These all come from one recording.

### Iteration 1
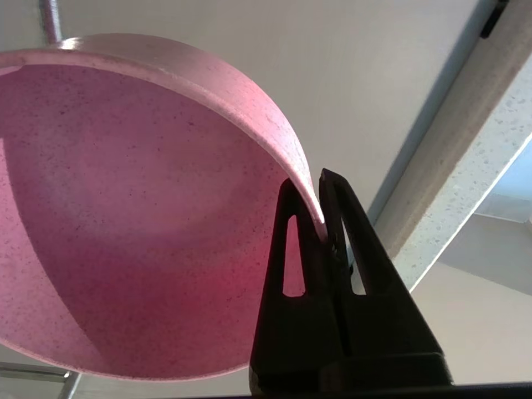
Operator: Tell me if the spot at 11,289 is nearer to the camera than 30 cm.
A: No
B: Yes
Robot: B
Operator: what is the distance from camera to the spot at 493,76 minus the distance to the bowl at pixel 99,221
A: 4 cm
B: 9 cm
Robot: A

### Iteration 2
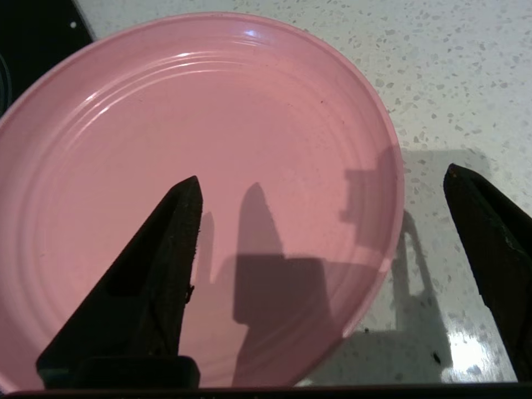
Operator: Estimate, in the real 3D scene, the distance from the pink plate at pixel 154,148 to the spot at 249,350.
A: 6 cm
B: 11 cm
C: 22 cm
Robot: B
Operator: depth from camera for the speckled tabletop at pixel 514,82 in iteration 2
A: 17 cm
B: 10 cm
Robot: A
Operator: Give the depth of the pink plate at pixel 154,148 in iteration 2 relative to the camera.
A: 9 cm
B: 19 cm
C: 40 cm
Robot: B
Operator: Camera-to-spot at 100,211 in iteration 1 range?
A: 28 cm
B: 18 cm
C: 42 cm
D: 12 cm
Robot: B
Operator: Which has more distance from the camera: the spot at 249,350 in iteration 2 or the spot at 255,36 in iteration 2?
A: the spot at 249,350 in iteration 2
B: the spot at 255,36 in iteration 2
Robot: B
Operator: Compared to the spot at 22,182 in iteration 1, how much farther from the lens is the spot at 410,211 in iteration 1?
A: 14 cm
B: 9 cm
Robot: A
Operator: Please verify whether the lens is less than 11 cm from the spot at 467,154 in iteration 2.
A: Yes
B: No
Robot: B
